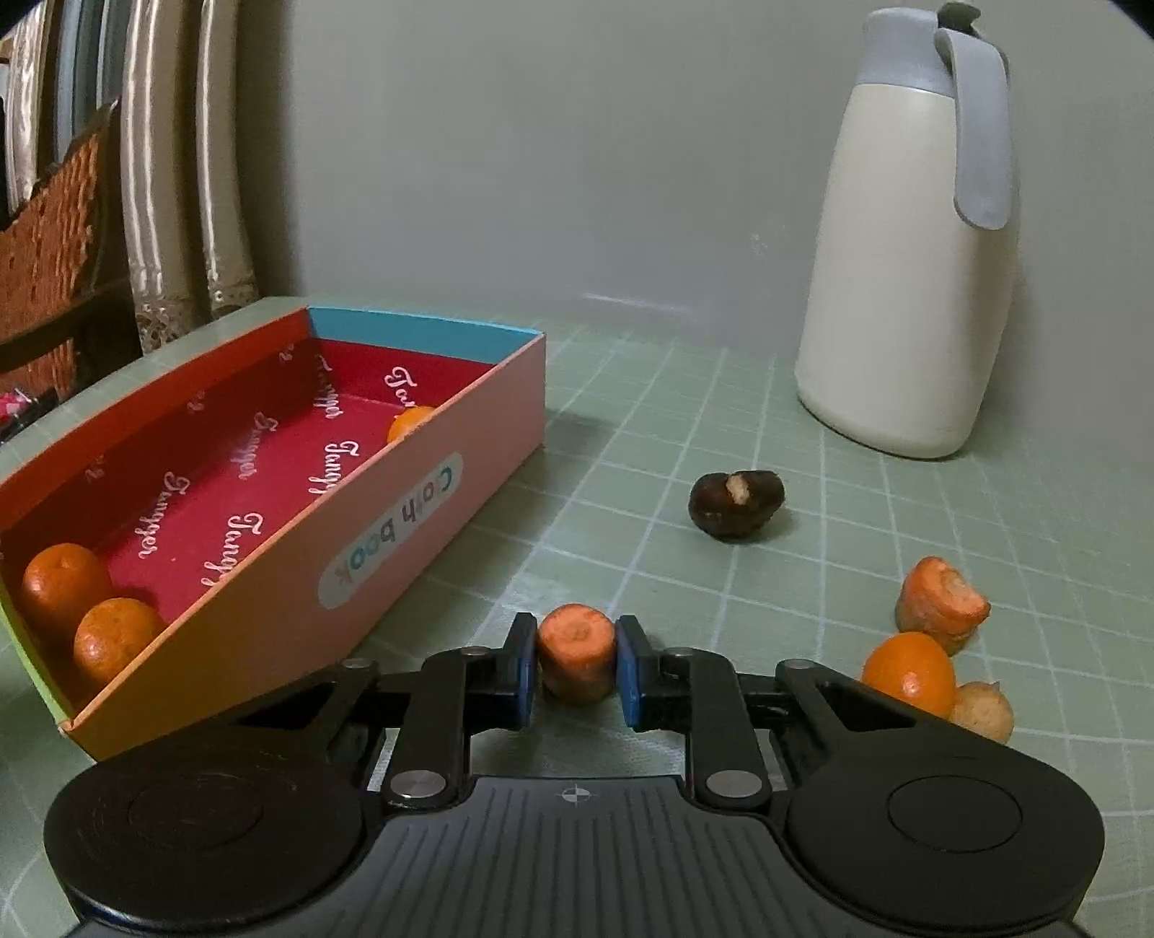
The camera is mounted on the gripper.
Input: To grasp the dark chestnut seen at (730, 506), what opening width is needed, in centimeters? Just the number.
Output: 3.8
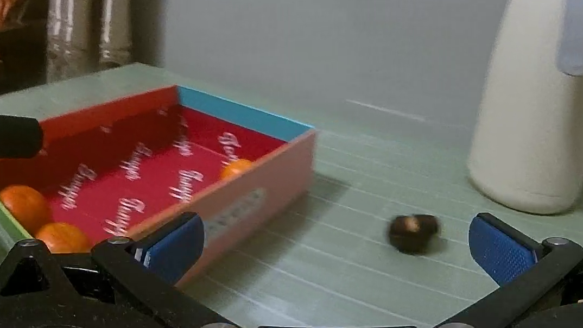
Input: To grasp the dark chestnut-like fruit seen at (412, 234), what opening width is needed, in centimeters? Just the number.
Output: 3.6
